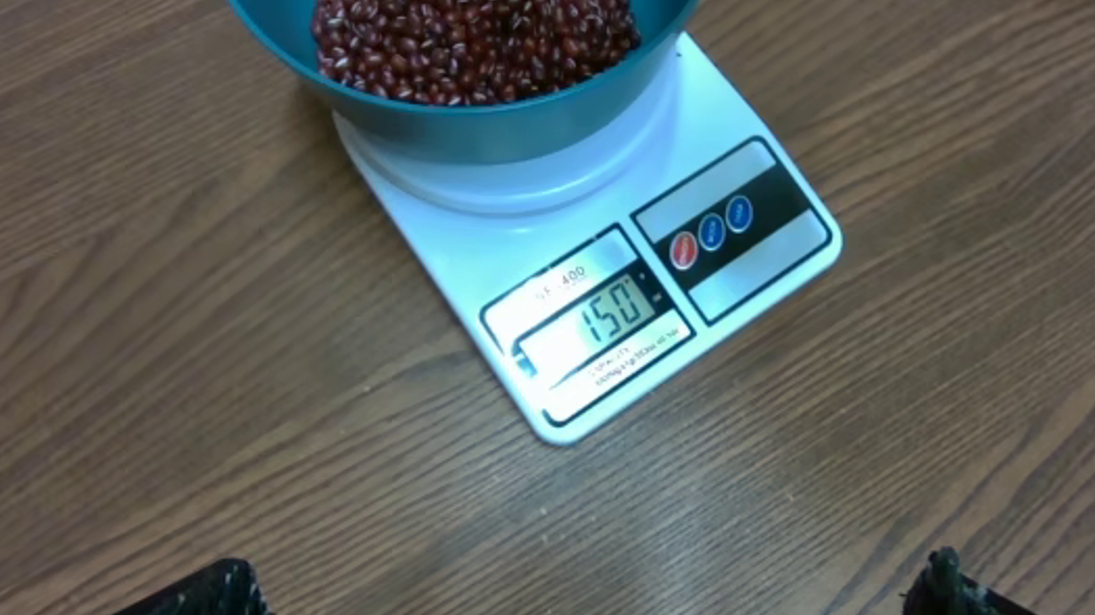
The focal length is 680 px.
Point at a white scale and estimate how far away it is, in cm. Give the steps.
Pixel: (607, 251)
Opposite edges: (440, 291), (735, 91)
Span in the image = √((735 − 440)² + (291 − 91)²) = 356 px
Physical span ≈ 15.1 cm
Depth = focal length × physical span / span in the image = 680 × 15.1 / 356 = 28.8 cm
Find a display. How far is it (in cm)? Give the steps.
Pixel: (614, 309)
Opposite edges: (535, 365), (641, 291)
Span in the image = √((641 − 535)² + (365 − 291)²) = 129 px
Physical span ≈ 5.1 cm
Depth = focal length × physical span / span in the image = 680 × 5.1 / 129 = 26.9 cm
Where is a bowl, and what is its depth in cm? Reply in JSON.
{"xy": [505, 132], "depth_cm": 21.3}
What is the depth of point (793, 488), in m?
0.27
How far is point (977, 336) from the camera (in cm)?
28.8
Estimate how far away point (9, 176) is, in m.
0.30
